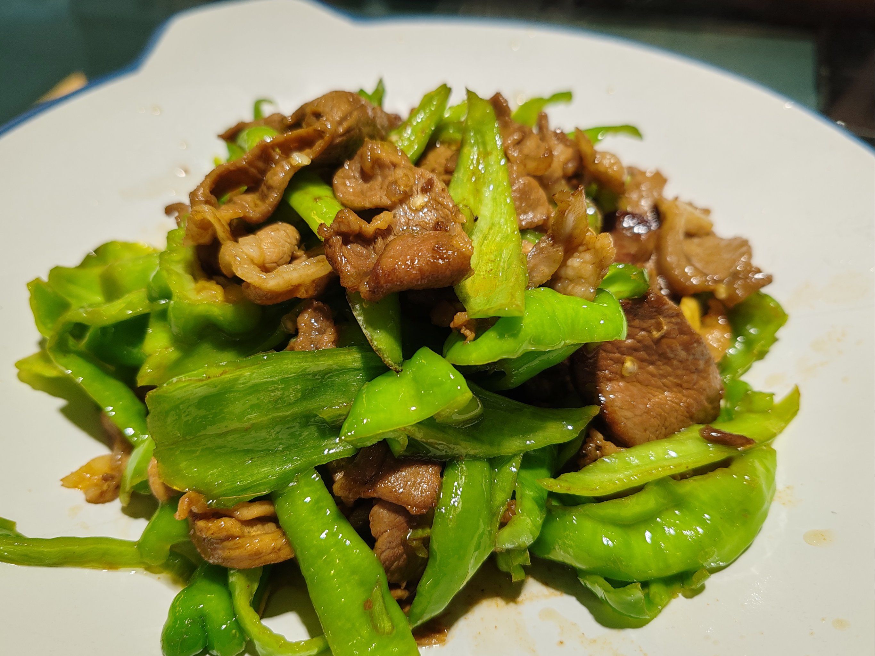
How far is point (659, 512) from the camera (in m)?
0.145
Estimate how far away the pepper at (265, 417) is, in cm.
15.4
